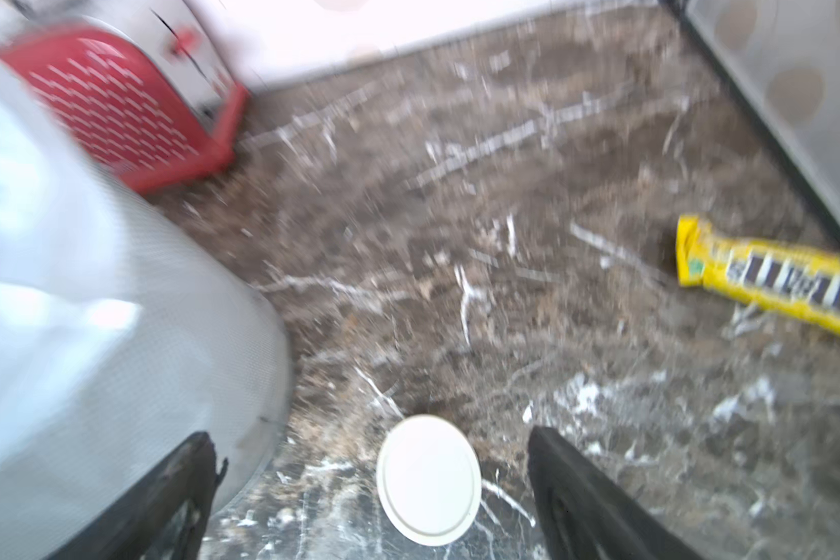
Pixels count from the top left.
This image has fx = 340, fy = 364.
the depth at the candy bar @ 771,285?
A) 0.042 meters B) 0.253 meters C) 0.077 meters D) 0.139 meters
B
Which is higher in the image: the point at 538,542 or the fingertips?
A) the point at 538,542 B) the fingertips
B
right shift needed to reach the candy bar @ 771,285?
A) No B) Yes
B
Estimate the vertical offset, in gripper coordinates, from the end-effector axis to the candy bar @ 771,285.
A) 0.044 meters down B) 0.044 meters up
A
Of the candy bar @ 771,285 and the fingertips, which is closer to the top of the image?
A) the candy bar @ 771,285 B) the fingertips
A
